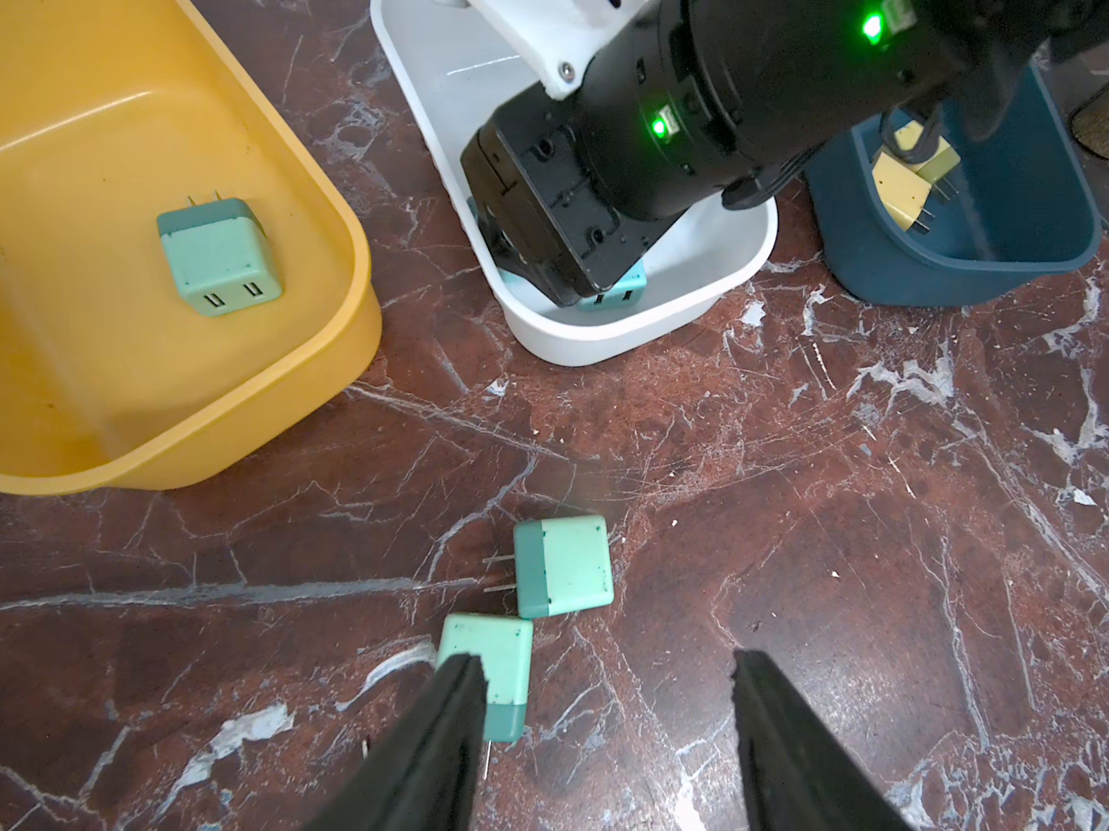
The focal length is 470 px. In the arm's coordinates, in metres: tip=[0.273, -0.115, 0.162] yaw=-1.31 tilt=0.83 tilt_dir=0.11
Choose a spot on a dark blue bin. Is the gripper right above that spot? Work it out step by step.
Dark blue bin: pixel (1025, 237)
Spot straight below the gripper: (559, 625)
Gap right in the picture ≈ 0.320 m
Gap up in the picture ≈ 0.238 m
Picture right, in the arm's axes = (cos(yaw), sin(yaw)) = (cos(-1.31), sin(-1.31)) = (0.258, -0.966)
Picture up, in the arm's axes = (-sin(yaw), cos(yaw)) = (0.966, 0.258)
Move = gap right × picture right + gap up × picture up = 0.320 × (0.258, -0.966) + 0.238 × (0.966, 0.258) = (0.312, -0.248) m
Target = tip + move = (0.273, -0.115) + (0.312, -0.248) = (0.585, -0.363) m
Length of the move = √(0.312² + (-0.248)²) = 0.399 m
Lined up (within 0.02 m)? 0.399 ≥ 0.02, so no
